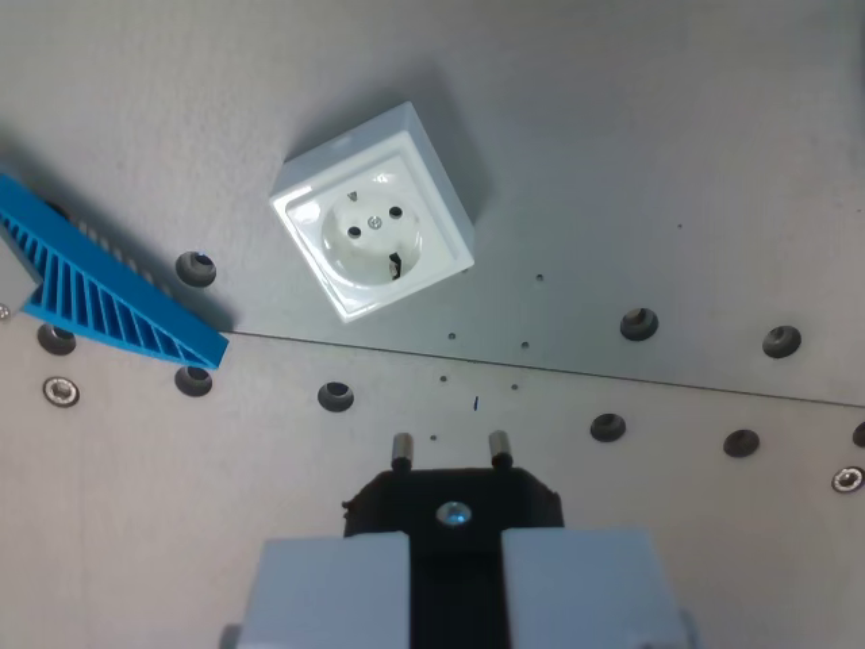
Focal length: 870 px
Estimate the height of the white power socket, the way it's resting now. roughly 51 millimeters
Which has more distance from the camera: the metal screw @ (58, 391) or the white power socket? the metal screw
